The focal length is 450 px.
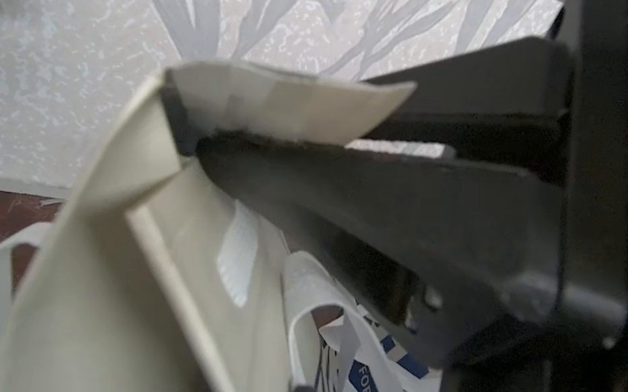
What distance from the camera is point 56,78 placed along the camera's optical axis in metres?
0.45

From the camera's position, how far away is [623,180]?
3.00 inches

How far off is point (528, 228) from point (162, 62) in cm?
47.2

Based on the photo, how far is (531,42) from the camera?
0.09 meters

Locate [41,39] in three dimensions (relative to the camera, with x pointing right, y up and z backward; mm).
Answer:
(-274, 147, -426)

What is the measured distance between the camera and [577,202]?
7.4 centimetres

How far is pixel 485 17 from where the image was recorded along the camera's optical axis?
561mm

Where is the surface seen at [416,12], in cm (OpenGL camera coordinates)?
(12.1, 20.6, -52.9)

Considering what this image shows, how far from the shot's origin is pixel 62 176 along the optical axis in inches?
20.11

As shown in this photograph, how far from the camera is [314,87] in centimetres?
8.3

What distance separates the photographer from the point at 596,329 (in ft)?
0.23

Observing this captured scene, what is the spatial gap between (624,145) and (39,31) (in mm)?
494

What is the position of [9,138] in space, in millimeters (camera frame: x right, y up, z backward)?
(-332, 59, -469)

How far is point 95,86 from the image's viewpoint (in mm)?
467
